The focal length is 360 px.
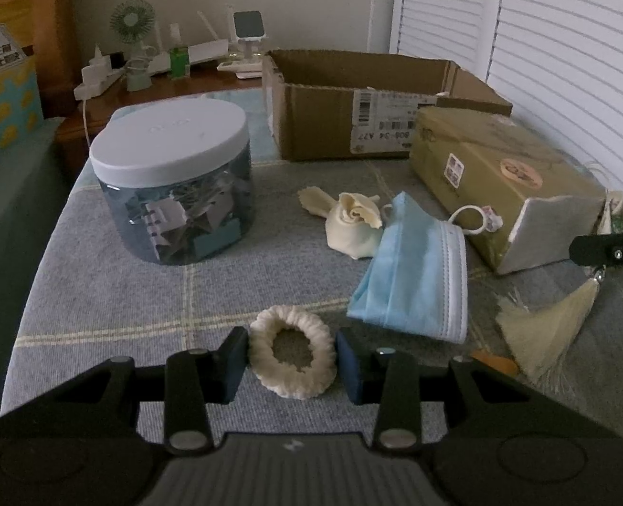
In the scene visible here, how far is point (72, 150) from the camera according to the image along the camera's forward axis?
531 mm

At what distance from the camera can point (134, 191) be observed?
0.539ft

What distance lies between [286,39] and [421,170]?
0.804 metres

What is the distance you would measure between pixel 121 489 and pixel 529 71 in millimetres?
609

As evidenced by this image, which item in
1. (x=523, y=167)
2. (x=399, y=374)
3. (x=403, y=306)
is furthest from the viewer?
(x=523, y=167)

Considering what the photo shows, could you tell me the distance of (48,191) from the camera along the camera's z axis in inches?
19.93

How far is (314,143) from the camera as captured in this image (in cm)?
28.1

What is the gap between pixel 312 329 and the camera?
0.155 m

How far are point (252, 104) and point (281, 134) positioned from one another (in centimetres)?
14.9

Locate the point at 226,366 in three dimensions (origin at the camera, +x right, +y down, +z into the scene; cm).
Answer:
(-2.6, 3.5, 10.4)

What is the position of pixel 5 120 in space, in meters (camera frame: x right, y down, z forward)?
(-0.616, -0.271, 0.481)

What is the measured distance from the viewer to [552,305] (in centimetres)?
18.4

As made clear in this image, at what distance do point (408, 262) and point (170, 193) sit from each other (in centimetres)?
12.6

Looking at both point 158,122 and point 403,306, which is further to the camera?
point 158,122

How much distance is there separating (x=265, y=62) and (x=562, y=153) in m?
0.379

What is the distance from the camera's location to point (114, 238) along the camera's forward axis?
0.717 feet

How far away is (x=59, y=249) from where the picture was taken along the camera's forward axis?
20.8cm

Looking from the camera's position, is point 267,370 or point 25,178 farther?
point 25,178

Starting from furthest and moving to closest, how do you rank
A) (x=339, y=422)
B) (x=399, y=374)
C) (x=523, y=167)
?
1. (x=523, y=167)
2. (x=339, y=422)
3. (x=399, y=374)

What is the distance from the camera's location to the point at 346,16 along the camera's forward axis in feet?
2.774

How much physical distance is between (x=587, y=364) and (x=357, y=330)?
0.470 feet

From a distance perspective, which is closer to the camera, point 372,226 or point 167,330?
point 167,330

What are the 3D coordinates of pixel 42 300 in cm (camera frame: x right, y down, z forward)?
(-16.8, 3.0, 17.5)
